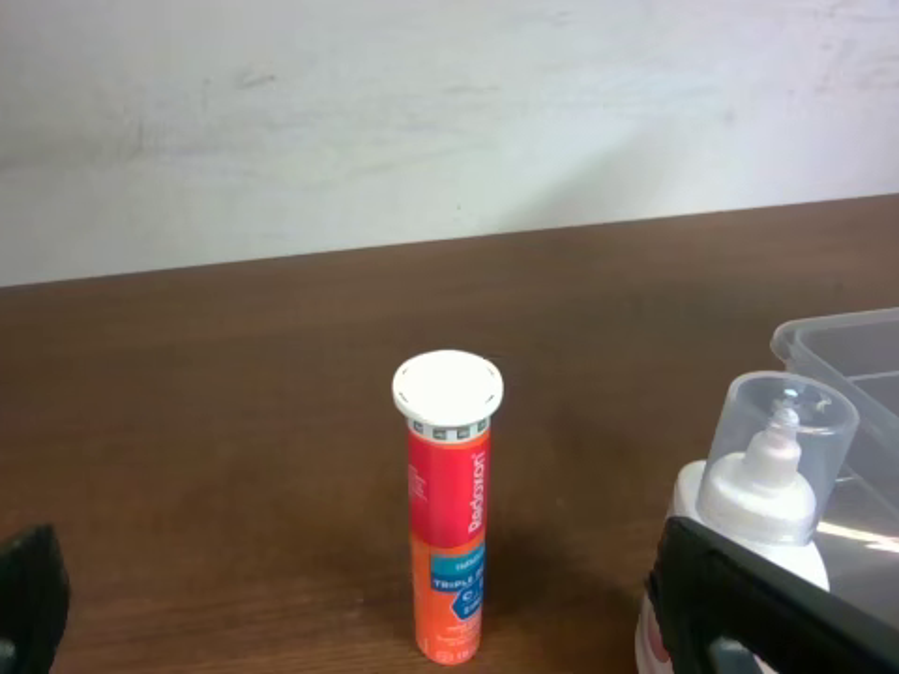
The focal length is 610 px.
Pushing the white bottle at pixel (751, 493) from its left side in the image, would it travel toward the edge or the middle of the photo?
The edge.
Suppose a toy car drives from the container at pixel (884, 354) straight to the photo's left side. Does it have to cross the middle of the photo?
Yes.
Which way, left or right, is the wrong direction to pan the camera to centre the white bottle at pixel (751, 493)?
Left.
